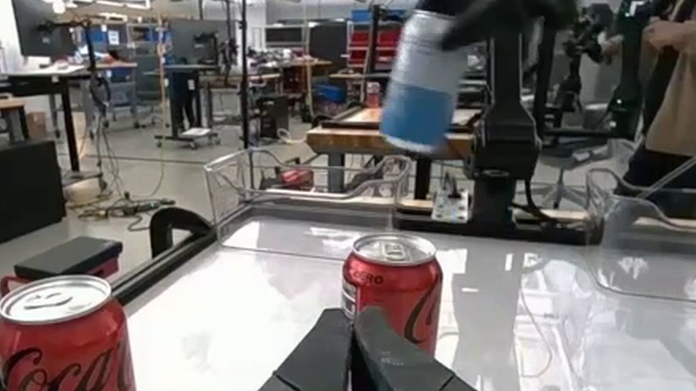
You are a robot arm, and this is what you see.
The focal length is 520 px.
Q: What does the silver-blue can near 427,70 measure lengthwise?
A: Around 120 millimeters long.
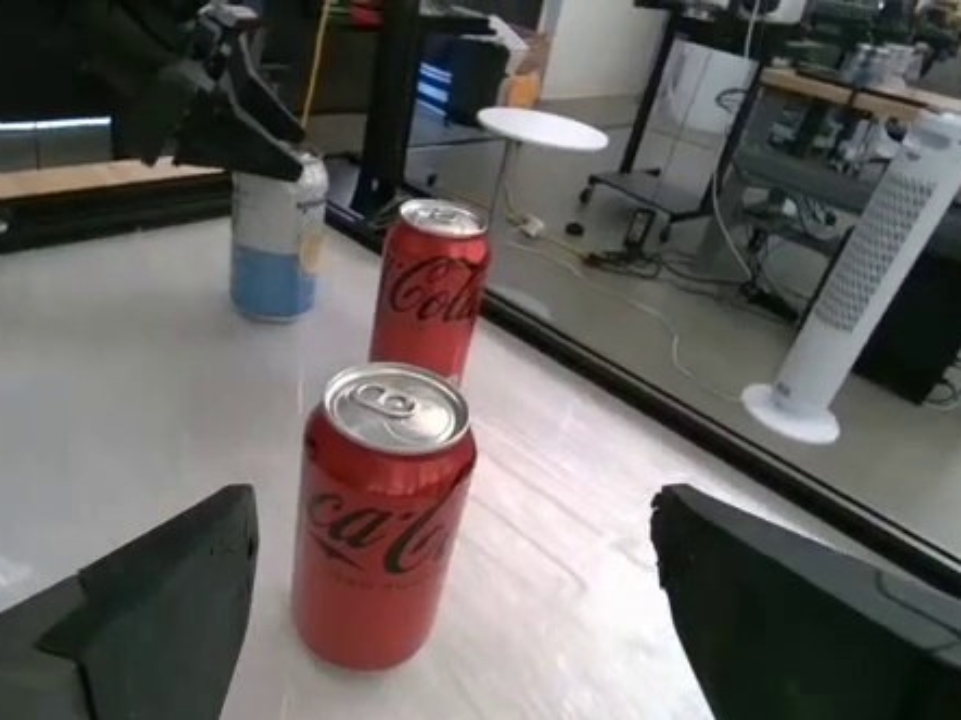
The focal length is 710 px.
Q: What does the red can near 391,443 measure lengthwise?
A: Around 128 millimeters long.
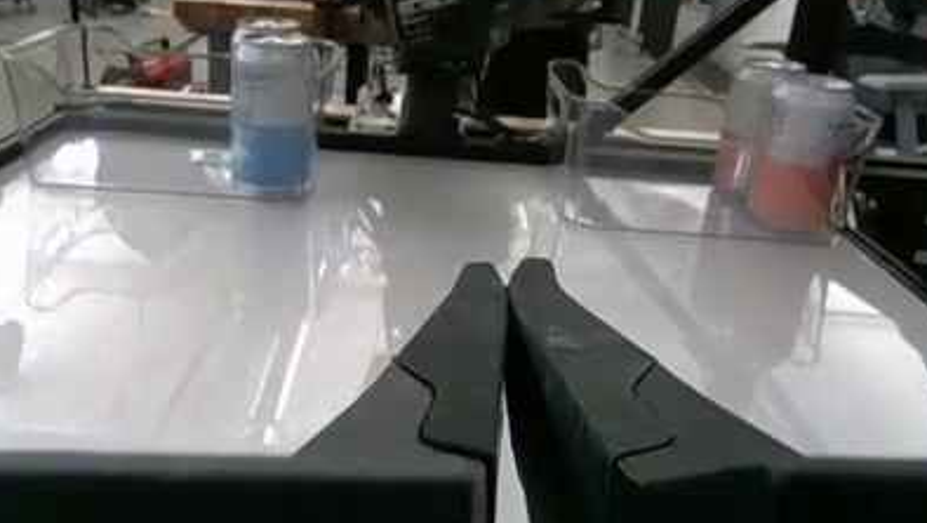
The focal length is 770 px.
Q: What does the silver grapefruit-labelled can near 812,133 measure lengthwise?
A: Around 131 millimeters long.
